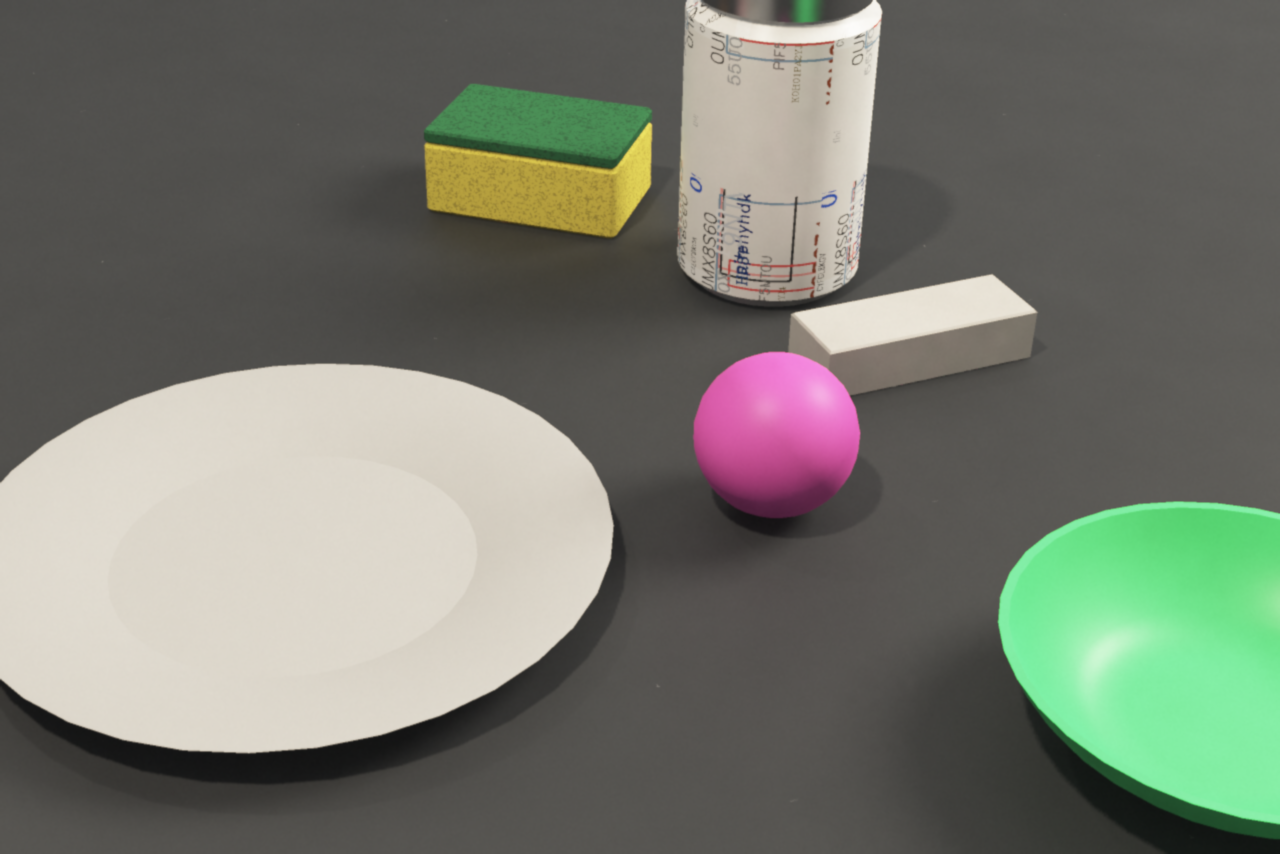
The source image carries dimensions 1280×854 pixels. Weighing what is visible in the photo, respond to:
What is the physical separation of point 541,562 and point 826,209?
22.2 cm

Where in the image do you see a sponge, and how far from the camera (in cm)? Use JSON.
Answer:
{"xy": [539, 160], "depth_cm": 79.4}

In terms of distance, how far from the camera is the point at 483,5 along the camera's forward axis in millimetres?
1050

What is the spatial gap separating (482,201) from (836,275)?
167mm

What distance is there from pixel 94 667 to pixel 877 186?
457 millimetres

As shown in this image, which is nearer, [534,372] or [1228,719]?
[1228,719]

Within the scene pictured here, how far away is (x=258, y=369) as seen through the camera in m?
0.677

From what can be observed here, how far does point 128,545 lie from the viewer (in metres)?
0.603

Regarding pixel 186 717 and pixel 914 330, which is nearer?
pixel 186 717

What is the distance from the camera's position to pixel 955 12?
1.055 meters

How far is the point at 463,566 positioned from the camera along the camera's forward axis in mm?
597

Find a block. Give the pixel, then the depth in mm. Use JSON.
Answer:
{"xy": [916, 334], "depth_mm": 695}

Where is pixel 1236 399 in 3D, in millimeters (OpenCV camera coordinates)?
(231, -11, 701)

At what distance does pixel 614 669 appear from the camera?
0.561 metres

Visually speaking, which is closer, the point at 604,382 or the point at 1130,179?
the point at 604,382

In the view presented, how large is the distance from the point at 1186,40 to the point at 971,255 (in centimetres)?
31.2

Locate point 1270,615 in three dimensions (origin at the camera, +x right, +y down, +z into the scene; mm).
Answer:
(199, 60, 574)

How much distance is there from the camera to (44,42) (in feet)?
3.247

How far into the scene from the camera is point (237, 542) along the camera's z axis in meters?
0.606
